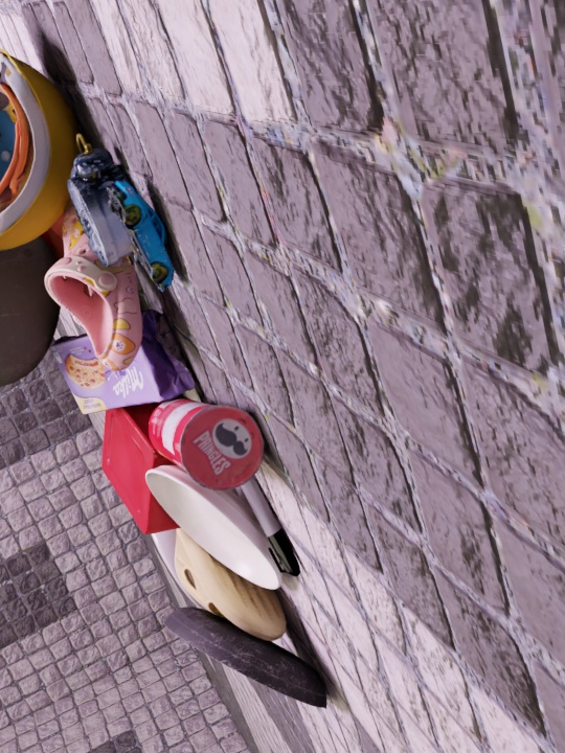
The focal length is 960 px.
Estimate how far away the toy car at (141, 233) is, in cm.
82.0
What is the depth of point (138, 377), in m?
1.037
